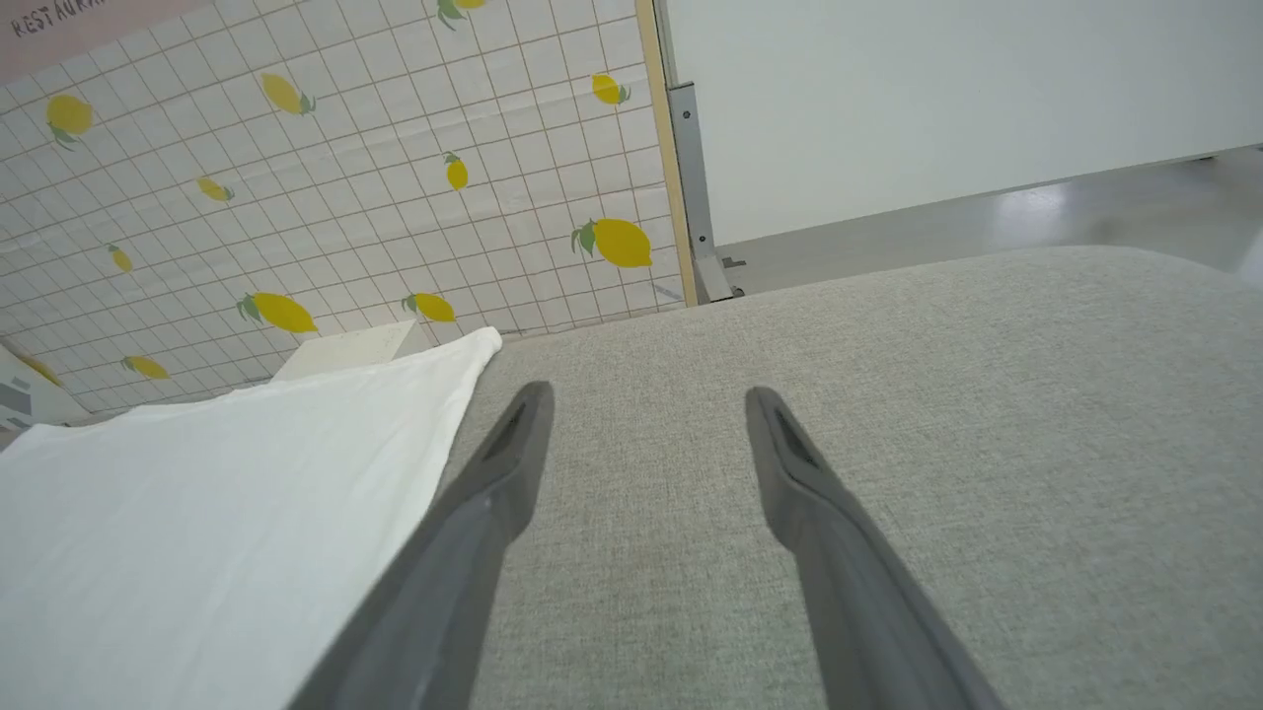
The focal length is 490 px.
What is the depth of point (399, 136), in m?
0.657
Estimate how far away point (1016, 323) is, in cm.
21.4
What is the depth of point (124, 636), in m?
0.166
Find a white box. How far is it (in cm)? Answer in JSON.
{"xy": [345, 350], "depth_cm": 80.2}
